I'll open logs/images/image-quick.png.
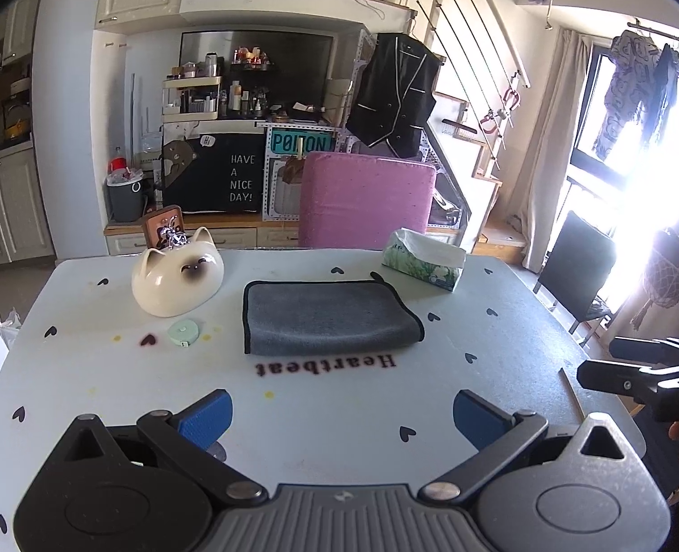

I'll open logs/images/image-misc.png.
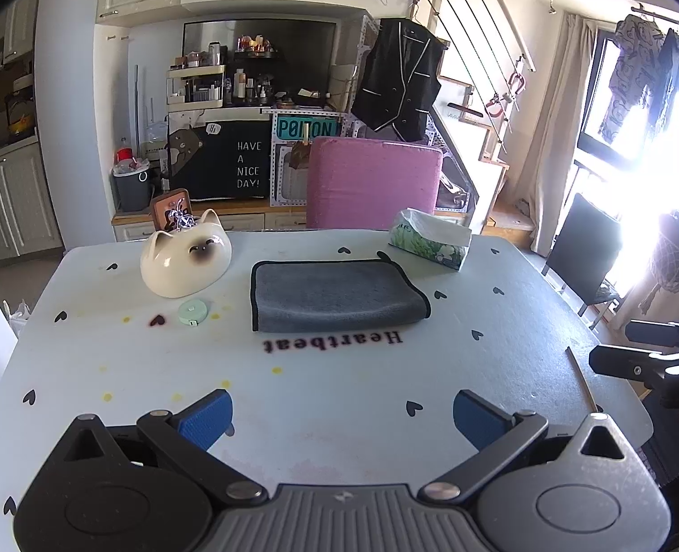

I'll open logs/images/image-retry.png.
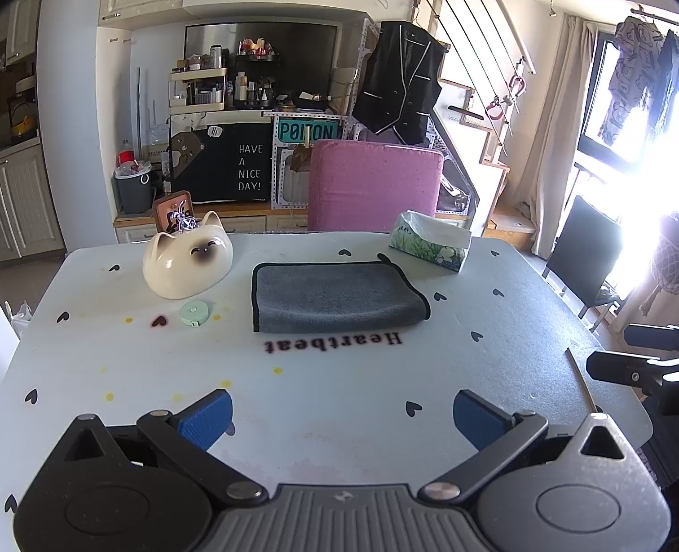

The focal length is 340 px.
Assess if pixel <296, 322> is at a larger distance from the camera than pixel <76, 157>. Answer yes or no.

No.

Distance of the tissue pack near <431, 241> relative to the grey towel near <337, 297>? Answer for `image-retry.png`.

roughly 25.7 cm

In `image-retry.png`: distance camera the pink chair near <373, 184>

I'd estimate 175.6 cm.

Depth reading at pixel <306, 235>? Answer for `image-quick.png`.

Roughly 178.3 cm.

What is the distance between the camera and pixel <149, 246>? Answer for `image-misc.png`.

About 49.6 cm.

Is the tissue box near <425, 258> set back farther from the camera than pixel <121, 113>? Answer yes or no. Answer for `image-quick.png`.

No.

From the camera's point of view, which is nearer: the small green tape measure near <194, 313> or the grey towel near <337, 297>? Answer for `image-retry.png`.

Closer: the small green tape measure

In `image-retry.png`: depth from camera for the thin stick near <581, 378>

Depth: 49.9 cm.

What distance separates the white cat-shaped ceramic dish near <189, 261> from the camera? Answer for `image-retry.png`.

Approximately 52.5 cm.

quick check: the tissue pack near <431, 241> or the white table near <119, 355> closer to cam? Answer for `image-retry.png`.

The nearer one is the white table.

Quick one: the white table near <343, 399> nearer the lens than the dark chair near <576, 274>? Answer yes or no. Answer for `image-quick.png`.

Yes.

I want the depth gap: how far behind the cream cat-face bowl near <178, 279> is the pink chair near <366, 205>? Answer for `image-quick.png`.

It's 128.1 cm deeper.

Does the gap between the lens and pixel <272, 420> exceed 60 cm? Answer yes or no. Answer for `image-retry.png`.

No.

